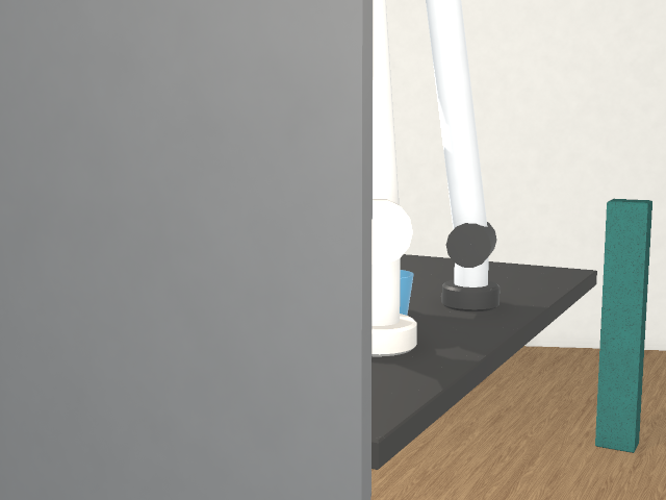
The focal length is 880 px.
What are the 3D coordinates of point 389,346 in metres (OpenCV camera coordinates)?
(0.072, 0.122, 1.111)

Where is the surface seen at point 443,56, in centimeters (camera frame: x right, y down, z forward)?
(16.7, -29.0, 132.1)

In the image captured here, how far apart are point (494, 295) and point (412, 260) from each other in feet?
1.45

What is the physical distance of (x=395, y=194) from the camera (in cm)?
111.6

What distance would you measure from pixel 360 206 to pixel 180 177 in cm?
19.1

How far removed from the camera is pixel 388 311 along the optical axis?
1.13 m

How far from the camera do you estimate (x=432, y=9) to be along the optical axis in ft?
4.33

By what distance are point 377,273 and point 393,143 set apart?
16.6 cm

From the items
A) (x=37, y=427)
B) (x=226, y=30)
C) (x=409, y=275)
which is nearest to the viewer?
(x=226, y=30)

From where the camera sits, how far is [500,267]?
1.72m

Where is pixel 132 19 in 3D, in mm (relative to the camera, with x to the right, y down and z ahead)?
(-190, -219, 829)

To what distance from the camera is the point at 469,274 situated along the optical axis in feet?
4.47

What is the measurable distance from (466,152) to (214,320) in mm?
630

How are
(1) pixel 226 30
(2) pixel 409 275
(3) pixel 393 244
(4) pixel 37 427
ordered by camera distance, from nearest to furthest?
(1) pixel 226 30, (4) pixel 37 427, (3) pixel 393 244, (2) pixel 409 275

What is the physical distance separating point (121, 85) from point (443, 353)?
534 millimetres

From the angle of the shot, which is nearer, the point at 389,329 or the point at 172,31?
the point at 172,31

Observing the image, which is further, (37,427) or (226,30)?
(37,427)

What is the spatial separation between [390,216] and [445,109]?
1.028 feet

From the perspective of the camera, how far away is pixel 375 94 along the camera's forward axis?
3.544 feet

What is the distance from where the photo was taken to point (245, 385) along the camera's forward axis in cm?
82.9

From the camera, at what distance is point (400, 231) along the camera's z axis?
1.10m

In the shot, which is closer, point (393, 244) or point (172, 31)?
point (172, 31)

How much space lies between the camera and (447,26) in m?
1.31
